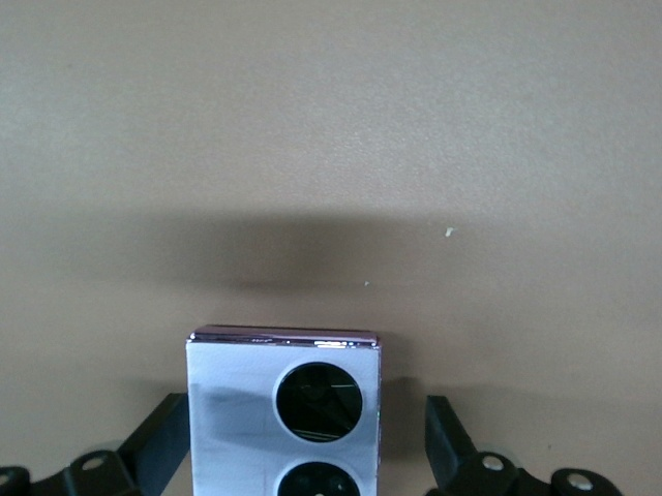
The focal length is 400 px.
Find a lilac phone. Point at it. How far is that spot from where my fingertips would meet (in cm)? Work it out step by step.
Where the fingertips would meet: pixel (309, 403), depth ≈ 16.4 cm
Lilac phone: pixel (284, 408), depth ≈ 15.1 cm
Forward = object depth - fingertip depth = 15.1 - 16.4 = -1.3 cm
Right of the fingertips ≈ -0.8 cm
Down from the fingertips ≈ -0.3 cm
Distance = √(forward² + right² + down²) = √((-1.3)² + (-0.8)² + (-0.3)²) = 1.6 cm
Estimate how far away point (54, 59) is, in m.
0.15
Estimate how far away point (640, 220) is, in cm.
14.7
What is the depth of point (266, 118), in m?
0.15
